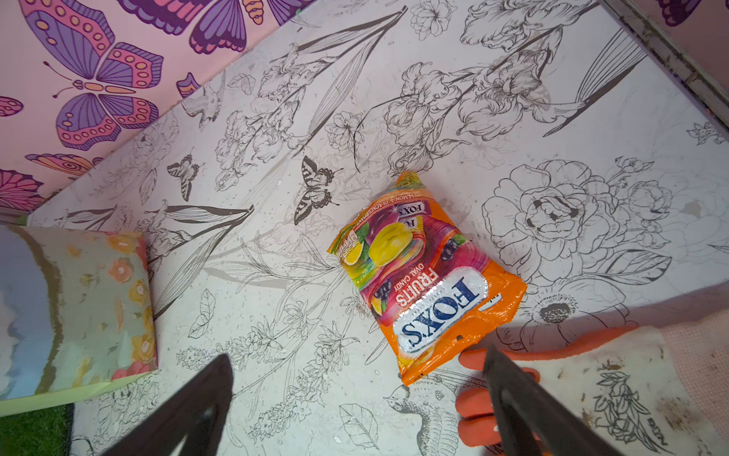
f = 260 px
Between the point at (205, 69) and the point at (658, 24), which is at greater depth?
Answer: the point at (205, 69)
Estimate depth: the point at (631, 304).
Answer: 20.7 centimeters
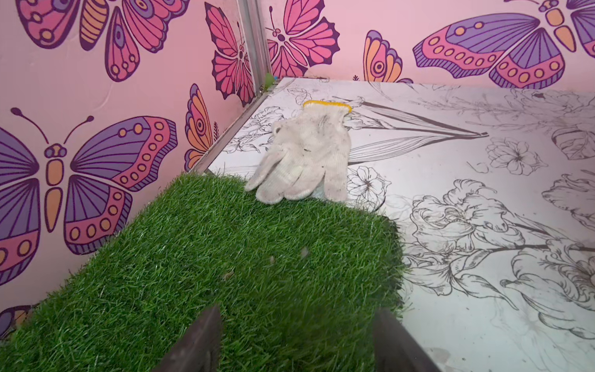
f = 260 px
Between the point at (460, 333) and the point at (581, 226), which is at greater depth?
Answer: the point at (581, 226)
Estimate depth: the point at (163, 87).
Answer: 34.5 centimeters
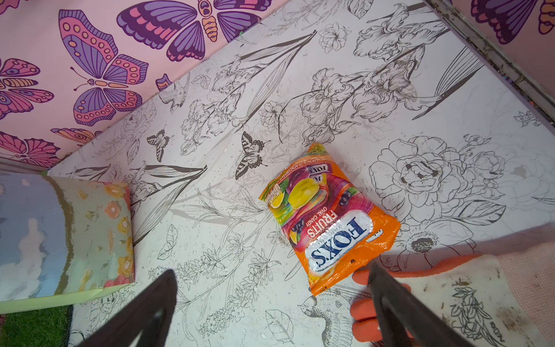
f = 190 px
Between the point at (97, 207) and the point at (289, 280), which is at greater depth?
Answer: the point at (97, 207)
Estimate depth: the point at (359, 43).
Answer: 34.6 centimeters
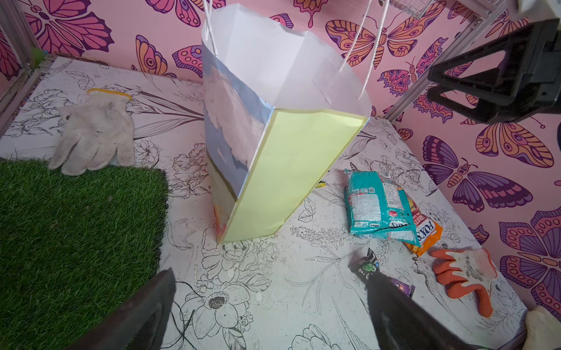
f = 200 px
Between the point at (297, 143) and the point at (166, 319), which is at greater depth?
Answer: the point at (297, 143)
Estimate depth: the point at (468, 112).
Answer: 28.4 centimeters
